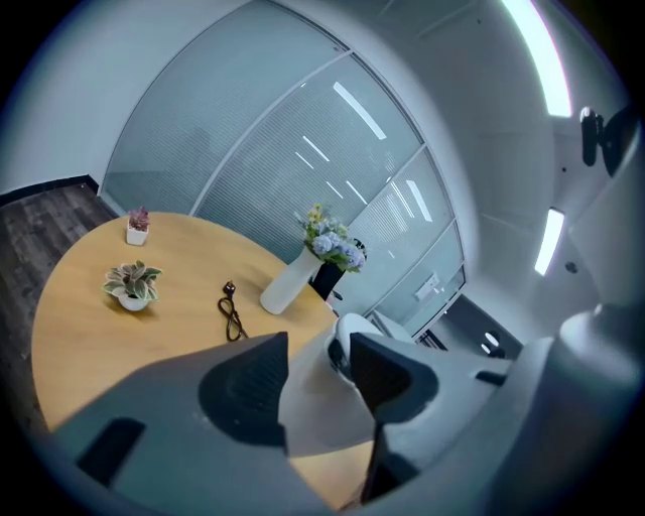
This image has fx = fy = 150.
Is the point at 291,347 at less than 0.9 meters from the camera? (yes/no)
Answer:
yes
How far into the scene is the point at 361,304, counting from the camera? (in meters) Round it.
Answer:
1.83 meters
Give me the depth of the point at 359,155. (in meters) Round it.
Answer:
1.09 meters
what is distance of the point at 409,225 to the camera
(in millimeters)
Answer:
1502 millimeters
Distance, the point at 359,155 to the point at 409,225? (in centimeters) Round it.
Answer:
91 centimeters
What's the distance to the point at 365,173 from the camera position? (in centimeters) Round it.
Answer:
116 centimeters
